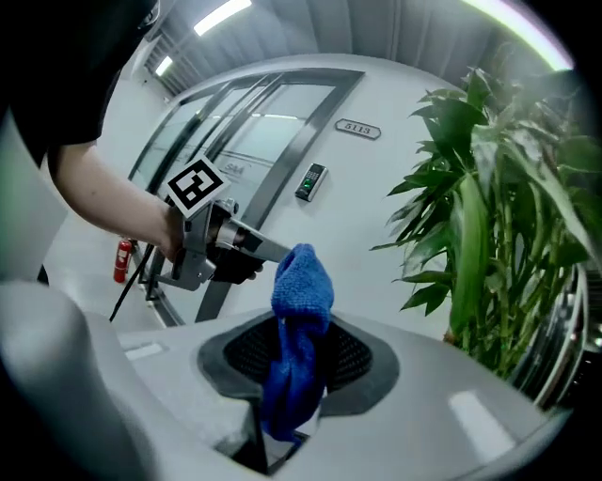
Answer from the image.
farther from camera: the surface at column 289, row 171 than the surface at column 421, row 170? Yep
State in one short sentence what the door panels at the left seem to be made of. They seem to be made of glass set in a grey frame.
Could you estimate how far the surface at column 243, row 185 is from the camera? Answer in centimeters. 82.1 centimeters or so.
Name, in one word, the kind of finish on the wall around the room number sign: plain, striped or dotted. Plain
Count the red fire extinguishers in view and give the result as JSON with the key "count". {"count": 1}
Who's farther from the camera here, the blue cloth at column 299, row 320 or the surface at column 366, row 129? The surface at column 366, row 129, it's more distant.
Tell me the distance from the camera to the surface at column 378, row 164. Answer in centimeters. Roughly 58.5 centimeters from the viewpoint.
